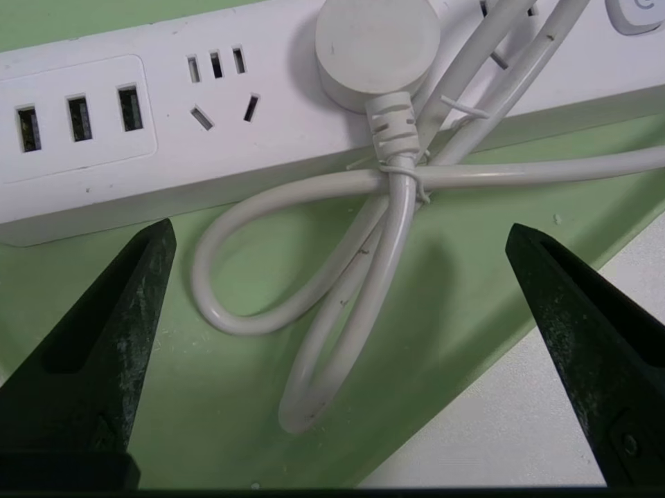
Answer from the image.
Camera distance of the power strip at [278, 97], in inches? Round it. about 5 inches
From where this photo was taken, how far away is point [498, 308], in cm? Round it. about 15 centimeters
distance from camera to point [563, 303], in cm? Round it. about 10 centimeters
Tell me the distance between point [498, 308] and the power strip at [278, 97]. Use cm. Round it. about 10 centimeters
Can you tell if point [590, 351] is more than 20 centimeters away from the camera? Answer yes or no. no
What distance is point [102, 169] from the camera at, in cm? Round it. about 12 centimeters
